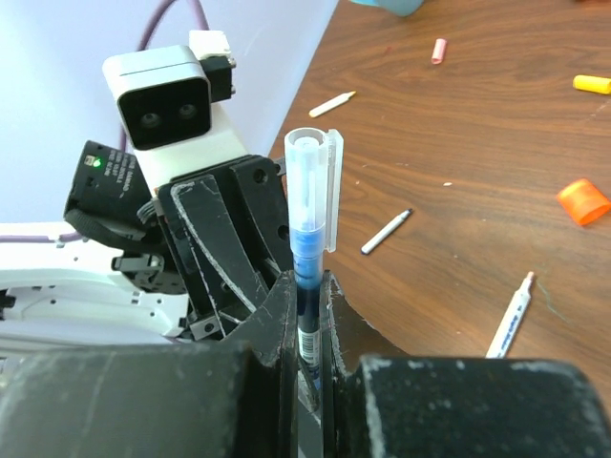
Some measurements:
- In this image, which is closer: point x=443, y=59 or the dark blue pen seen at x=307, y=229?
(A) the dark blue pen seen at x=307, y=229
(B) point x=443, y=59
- (A)
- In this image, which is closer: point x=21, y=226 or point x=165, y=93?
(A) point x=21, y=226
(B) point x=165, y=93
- (B)
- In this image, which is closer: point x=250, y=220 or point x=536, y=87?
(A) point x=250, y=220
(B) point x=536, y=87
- (A)
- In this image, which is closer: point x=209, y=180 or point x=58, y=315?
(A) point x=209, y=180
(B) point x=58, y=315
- (A)
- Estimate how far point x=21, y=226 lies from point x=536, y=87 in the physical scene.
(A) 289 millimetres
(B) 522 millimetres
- (B)
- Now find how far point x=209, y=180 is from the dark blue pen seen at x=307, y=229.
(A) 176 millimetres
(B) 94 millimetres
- (B)
